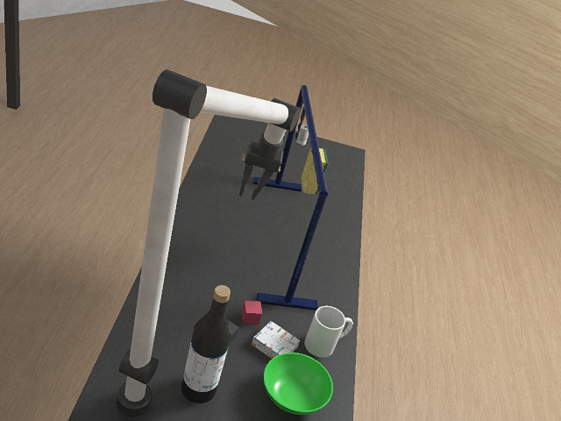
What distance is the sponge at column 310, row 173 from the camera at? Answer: About 1.60 meters.
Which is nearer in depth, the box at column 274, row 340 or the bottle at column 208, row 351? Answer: Should be the bottle.
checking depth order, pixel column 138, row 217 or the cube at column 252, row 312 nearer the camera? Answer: the cube at column 252, row 312
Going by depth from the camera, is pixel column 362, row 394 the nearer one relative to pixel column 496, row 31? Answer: yes
